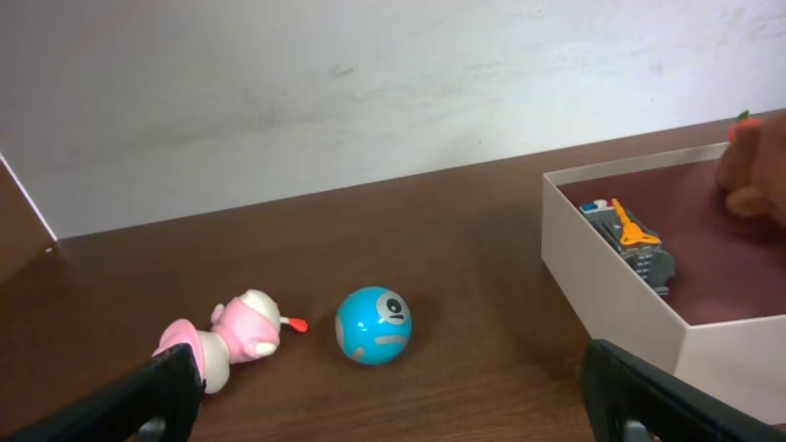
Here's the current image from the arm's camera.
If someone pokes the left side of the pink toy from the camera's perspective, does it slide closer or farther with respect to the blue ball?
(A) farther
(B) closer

(B) closer

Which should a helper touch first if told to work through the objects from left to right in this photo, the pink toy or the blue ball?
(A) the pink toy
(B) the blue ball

(A) the pink toy

